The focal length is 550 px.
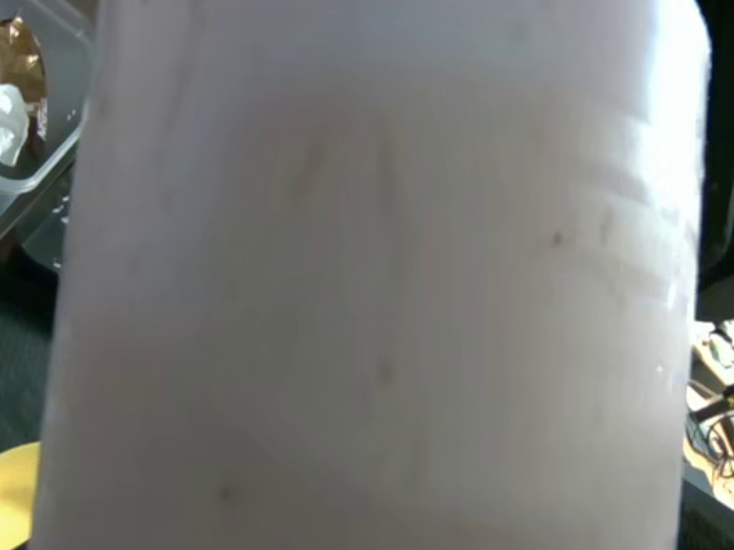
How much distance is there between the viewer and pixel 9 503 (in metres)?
0.352

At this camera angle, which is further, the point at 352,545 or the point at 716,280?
the point at 716,280

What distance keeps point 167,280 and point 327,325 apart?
0.016 metres

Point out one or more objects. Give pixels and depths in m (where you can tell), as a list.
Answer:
- gold wrapper (19,56): 0.498 m
- clear tub (34,170)

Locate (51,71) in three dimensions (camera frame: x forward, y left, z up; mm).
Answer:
(544, 301, 195)

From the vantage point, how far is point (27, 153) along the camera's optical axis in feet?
1.489

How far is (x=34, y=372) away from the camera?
1.325 feet

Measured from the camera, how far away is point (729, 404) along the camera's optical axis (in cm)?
139.6

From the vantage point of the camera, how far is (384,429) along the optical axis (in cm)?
5.1

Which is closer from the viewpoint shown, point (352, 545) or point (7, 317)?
point (352, 545)

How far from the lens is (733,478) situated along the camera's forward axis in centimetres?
159.3

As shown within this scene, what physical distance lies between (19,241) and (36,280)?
1.64 inches

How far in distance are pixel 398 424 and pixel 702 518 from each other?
0.150 ft

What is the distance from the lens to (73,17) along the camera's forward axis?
0.591 meters

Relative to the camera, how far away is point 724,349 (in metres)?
2.923

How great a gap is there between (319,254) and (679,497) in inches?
2.27

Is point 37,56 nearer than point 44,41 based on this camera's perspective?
Yes

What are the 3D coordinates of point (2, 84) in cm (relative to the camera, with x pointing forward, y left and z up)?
(44.3, 28.2, 14.7)
